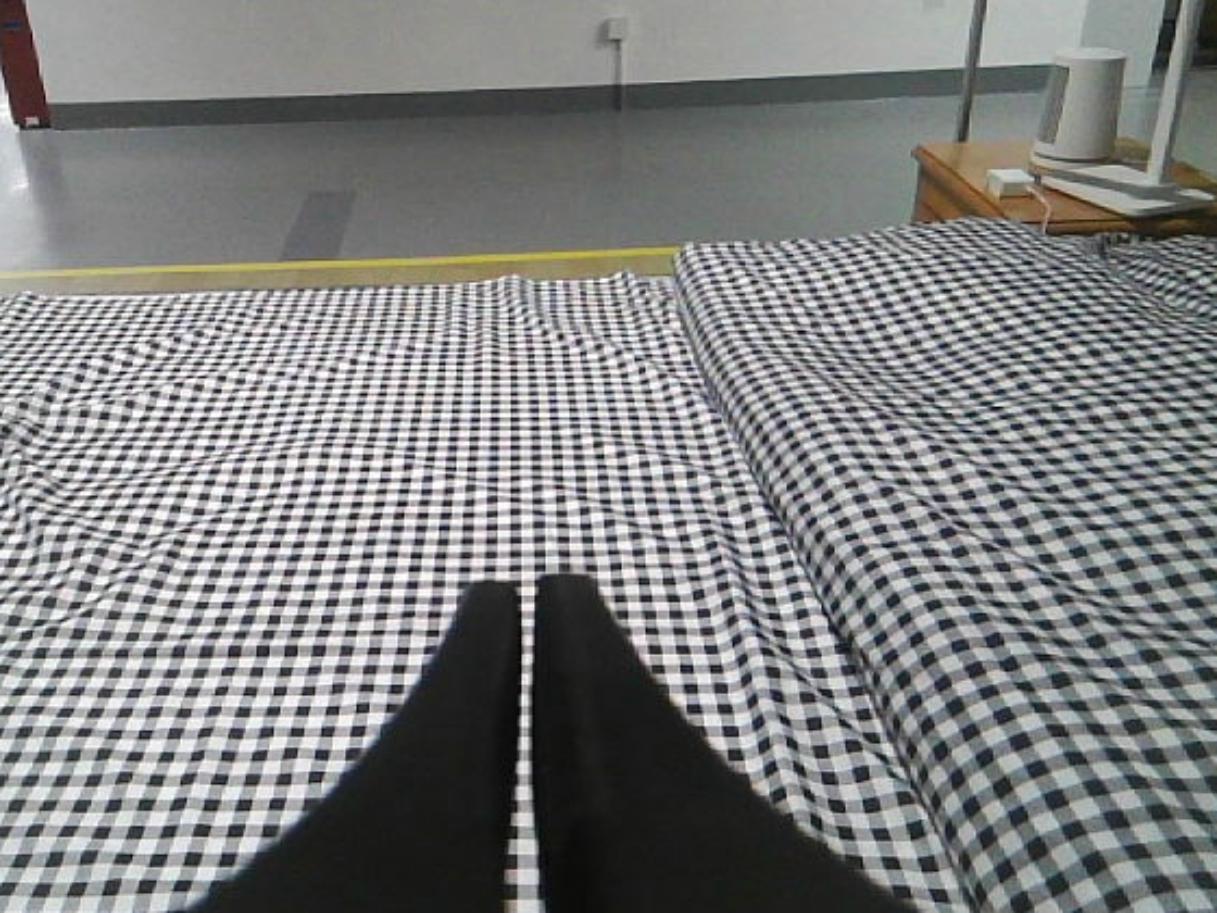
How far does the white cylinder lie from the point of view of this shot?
1.81m

